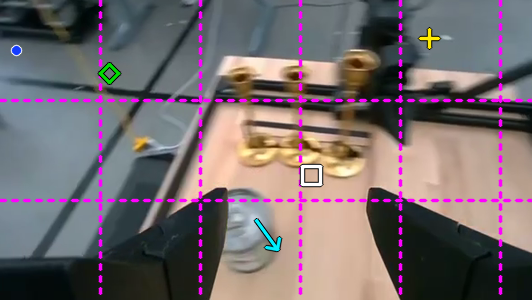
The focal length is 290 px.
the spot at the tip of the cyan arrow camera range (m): 0.39
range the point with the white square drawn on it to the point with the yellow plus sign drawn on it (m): 2.39
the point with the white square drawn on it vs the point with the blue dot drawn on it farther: point with the blue dot drawn on it
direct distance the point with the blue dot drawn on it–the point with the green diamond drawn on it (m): 1.03
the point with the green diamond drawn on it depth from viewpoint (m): 2.32
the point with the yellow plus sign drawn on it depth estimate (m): 2.28
